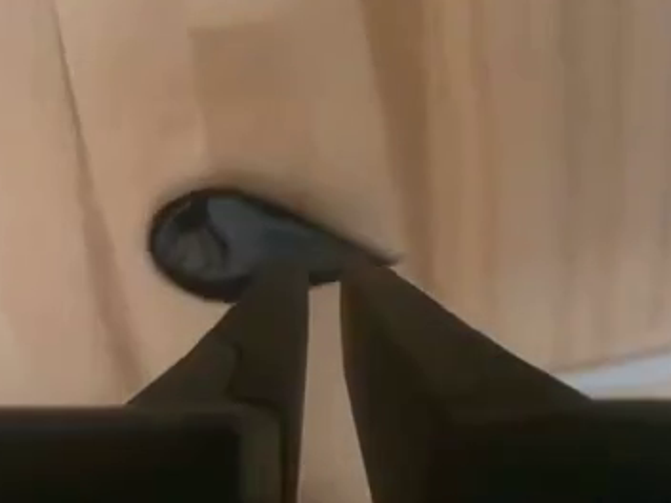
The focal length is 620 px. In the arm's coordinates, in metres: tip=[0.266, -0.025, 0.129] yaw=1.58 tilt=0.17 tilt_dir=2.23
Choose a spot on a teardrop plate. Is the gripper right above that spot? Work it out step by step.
Teardrop plate: pixel (218, 241)
Where the gripper would land: (245, 127)
Gap right in the picture ≈ -0.012 m
Gap up in the picture ≈ -0.045 m
Picture right, in the arm's axes = (cos(yaw), sin(yaw)) = (cos(1.58), sin(1.58)) = (-0.009, 1.000)
Picture up, in the arm's axes = (-sin(yaw), cos(yaw)) = (-1.000, -0.009)
Move = gap right · picture right + gap up · picture up = -0.012 · (-0.009, 1.000) + (-0.045) · (-1.000, -0.009) = (0.045, -0.012) m
New position = tip + move = (0.266, -0.025) + (0.045, -0.012) = (0.311, -0.037) m
Distance to move = √(0.045² + (-0.012)²) = 0.047 m
Lined up (within 0.02 m)? 0.047 ≥ 0.02, so no
